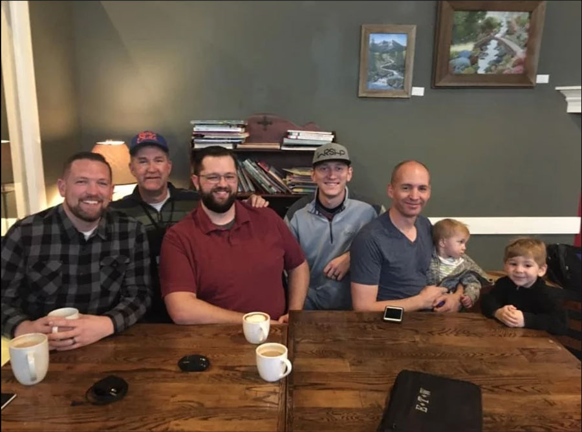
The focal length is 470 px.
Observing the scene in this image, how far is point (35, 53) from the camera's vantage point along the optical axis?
2574 mm

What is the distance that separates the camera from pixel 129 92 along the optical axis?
309 cm

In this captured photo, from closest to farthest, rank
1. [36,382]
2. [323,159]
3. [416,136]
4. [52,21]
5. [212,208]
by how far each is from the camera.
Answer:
[36,382] → [212,208] → [323,159] → [52,21] → [416,136]

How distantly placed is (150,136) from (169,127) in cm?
99

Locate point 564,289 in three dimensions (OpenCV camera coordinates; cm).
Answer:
(91, 24, 155)

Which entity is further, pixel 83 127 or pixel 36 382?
pixel 83 127

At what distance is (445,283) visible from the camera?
6.35ft

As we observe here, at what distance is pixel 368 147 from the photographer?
10.6 ft

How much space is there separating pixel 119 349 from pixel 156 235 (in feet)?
2.52

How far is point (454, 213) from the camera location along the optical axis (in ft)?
10.9

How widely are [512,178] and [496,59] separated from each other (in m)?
0.82

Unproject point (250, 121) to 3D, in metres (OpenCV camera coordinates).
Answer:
(-0.27, -0.63, 3.12)

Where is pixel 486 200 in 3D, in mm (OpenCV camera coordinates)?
(1390, -113, 3330)

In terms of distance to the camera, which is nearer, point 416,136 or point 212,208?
point 212,208

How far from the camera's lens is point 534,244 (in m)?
1.59

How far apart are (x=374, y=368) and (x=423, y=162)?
2.33m

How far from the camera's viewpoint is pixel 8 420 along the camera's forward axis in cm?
96

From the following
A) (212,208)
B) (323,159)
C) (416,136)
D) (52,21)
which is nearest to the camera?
(212,208)

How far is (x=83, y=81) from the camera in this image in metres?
3.06

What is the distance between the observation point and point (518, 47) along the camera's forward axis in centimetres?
309

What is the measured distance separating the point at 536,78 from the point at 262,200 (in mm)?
2151

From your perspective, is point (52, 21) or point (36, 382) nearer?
point (36, 382)

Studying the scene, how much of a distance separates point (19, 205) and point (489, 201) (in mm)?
2963
